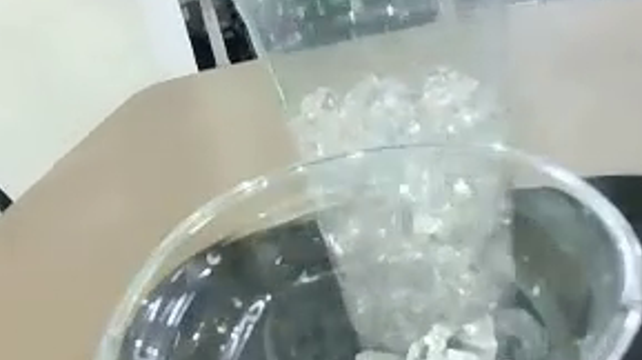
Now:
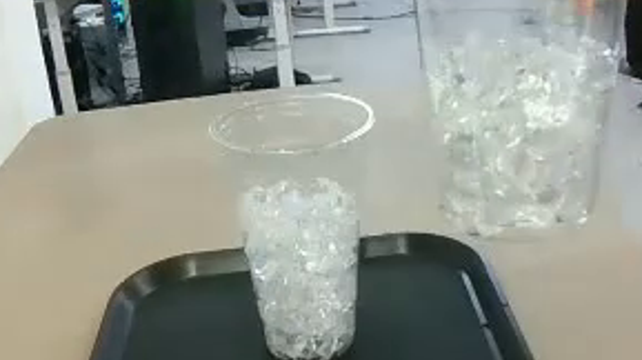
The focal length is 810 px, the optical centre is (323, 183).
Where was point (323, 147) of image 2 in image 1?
out of view
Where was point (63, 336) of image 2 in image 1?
[72, 354]
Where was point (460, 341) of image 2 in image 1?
out of view
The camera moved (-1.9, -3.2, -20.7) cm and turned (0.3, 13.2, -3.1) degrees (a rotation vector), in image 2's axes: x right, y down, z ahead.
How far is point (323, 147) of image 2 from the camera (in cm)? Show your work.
Match in image 1: out of view, so can't triangulate
Estimated depth ≈ 42.2 cm
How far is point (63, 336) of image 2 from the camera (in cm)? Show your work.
Match in image 1: (72, 354)
Lens distortion: too large to triangulate
Estimated depth ≈ 52.1 cm
